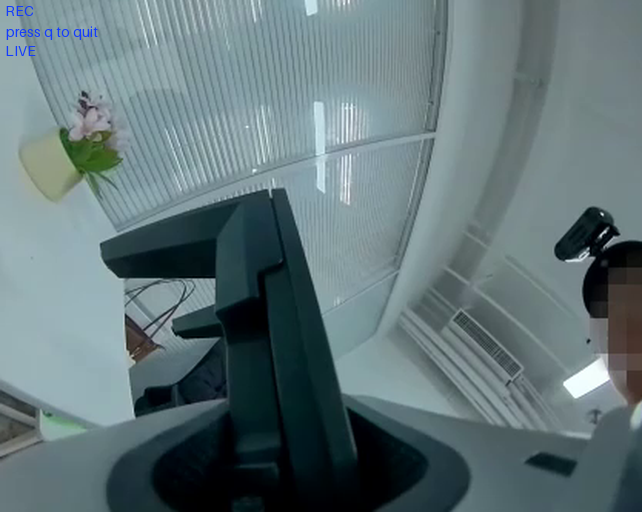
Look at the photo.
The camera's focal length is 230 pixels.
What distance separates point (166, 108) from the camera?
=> I'd say 51.3 centimeters.
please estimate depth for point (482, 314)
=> Roughly 245.2 centimeters.
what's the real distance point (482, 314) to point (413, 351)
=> Around 93.9 centimeters, point to point.
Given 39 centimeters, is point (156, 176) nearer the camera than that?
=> No.
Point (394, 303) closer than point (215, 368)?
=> No.
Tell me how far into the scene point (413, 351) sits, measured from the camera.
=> It's 273.3 centimeters away.
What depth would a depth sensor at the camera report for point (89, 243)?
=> Roughly 35.9 centimeters from the viewpoint.
